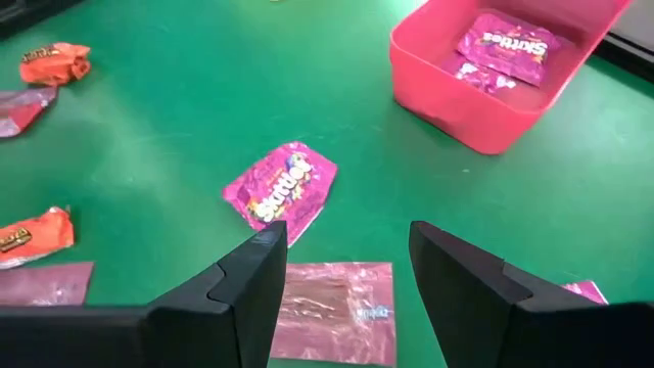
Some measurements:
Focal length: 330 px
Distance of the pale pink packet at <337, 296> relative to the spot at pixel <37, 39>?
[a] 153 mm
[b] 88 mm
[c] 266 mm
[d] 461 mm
d
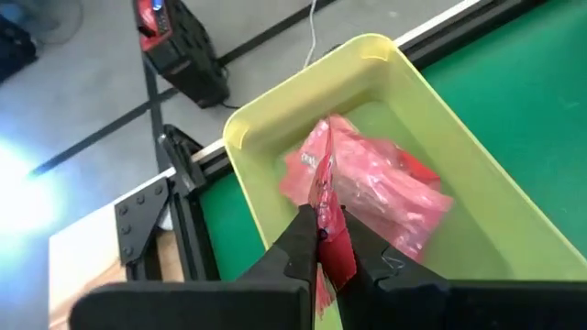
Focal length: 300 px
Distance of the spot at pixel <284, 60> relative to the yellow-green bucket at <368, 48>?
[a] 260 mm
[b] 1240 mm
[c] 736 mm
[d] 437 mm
b
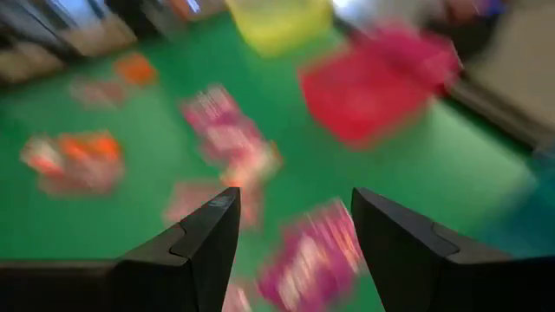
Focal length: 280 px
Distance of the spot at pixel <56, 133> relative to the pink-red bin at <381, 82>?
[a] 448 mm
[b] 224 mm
a
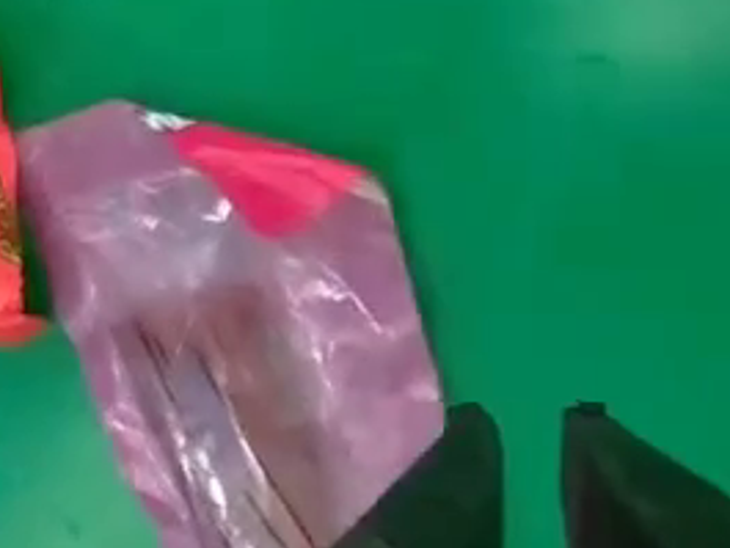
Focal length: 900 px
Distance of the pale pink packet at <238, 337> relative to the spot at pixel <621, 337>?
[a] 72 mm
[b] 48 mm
a
